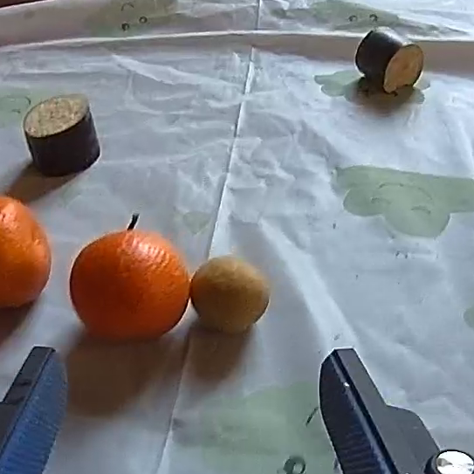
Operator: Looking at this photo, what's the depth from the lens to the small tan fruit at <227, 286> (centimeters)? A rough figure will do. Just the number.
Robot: 17
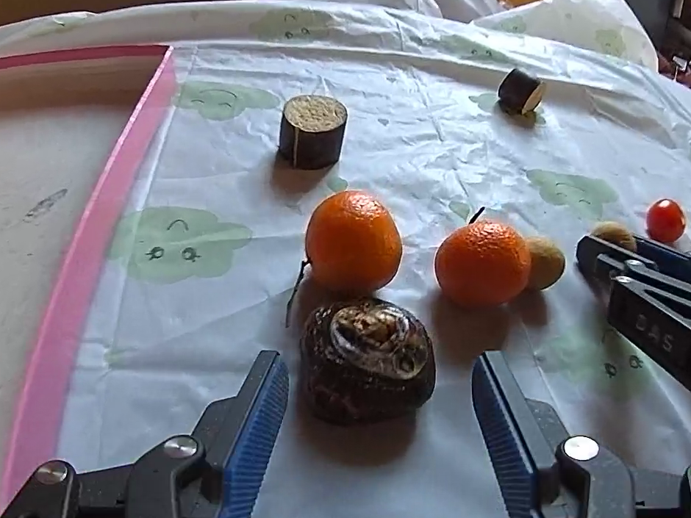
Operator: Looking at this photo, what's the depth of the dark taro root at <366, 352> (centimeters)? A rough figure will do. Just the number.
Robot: 14
